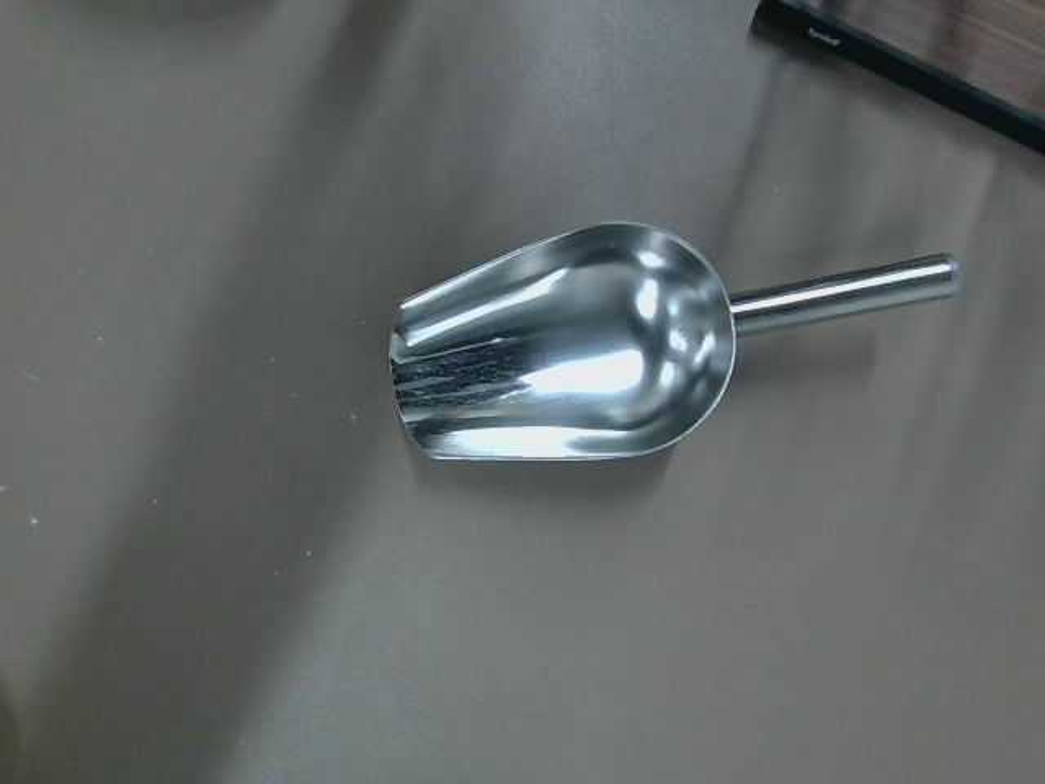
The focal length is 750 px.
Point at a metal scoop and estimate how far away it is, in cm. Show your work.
Pixel: (562, 347)
Endpoints: (672, 236), (676, 442)
Apparent span = sqrt((676 - 672)^2 + (442 - 236)^2) = 206 px
True span ≈ 8.4 cm
Distance from the camera = focal length * true span / apparent span = 750 * 8.4 / 206 = 30.6 cm
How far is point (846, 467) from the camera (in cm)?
35.6
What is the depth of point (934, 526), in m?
0.358
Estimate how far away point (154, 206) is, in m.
0.334
